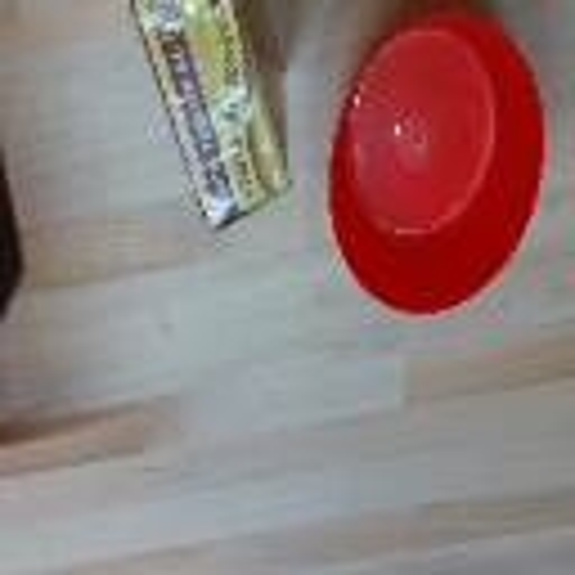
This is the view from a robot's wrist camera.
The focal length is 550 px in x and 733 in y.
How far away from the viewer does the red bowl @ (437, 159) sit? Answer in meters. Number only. 0.316
